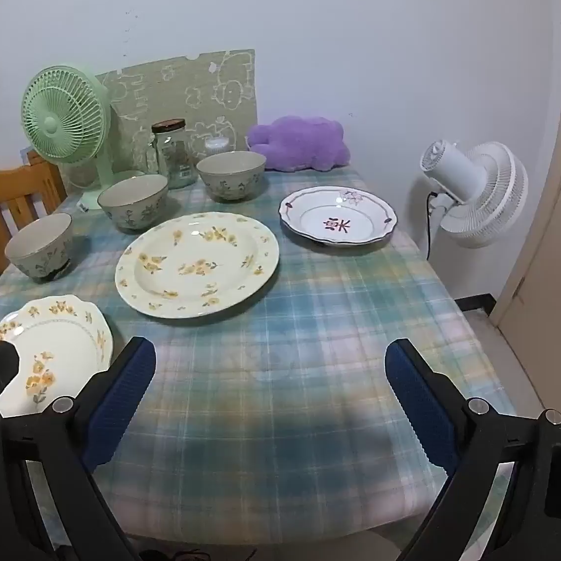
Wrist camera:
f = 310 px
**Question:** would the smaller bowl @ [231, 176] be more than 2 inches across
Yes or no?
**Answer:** yes

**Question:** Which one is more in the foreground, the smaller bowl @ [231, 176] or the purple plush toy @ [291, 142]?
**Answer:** the smaller bowl

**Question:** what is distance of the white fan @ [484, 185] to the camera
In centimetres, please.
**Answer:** approx. 56.4 centimetres

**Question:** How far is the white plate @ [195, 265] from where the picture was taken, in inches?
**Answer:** approx. 15.3 inches

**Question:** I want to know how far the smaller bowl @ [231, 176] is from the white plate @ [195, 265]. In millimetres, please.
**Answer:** approx. 170 millimetres

